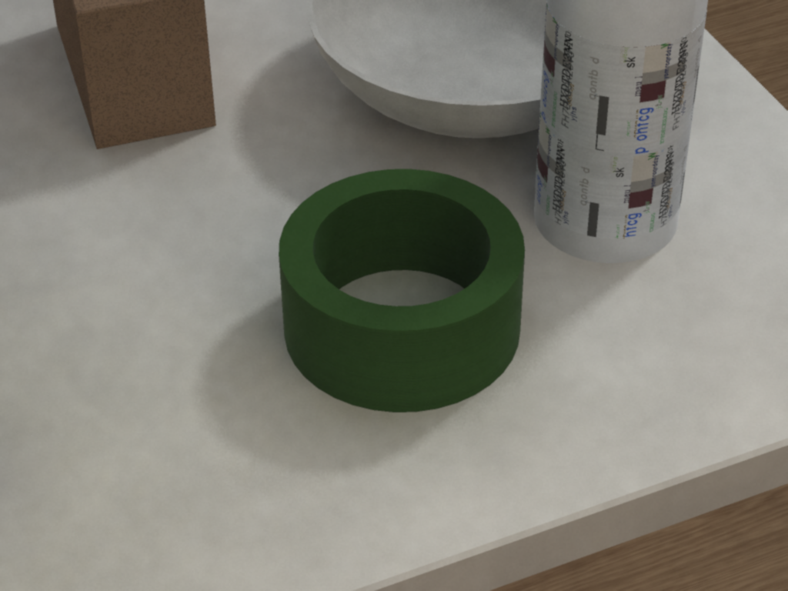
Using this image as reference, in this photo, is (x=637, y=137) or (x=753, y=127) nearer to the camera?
(x=637, y=137)

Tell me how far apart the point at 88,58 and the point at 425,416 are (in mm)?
250

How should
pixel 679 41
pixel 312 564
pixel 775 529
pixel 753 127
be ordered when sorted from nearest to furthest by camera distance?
pixel 312 564 → pixel 679 41 → pixel 753 127 → pixel 775 529

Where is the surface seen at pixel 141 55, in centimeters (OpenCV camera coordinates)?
(-12.2, -11.6, 85.1)

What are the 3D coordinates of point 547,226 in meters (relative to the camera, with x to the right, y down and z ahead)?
(0.072, -0.032, 0.821)

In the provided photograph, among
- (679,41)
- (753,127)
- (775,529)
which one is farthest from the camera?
(775,529)

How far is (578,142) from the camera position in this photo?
77.4cm

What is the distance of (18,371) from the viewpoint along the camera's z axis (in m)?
0.765

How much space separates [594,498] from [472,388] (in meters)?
0.075

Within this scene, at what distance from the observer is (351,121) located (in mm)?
895

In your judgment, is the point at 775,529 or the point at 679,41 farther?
the point at 775,529

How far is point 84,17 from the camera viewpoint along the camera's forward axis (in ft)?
2.715

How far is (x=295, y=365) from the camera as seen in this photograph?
766 mm

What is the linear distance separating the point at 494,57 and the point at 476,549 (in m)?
0.328

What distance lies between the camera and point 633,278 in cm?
80.7

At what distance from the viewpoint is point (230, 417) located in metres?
0.744

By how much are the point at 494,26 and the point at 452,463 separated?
31.1 centimetres

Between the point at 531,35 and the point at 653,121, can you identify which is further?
the point at 531,35

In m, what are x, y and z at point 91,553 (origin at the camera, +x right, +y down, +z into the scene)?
(-0.119, 0.101, 0.690)

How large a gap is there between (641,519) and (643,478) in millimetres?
18

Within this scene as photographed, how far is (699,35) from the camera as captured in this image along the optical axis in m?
0.749

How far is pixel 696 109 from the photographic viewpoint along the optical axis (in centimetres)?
90.1

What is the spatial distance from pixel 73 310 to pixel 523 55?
0.286 m
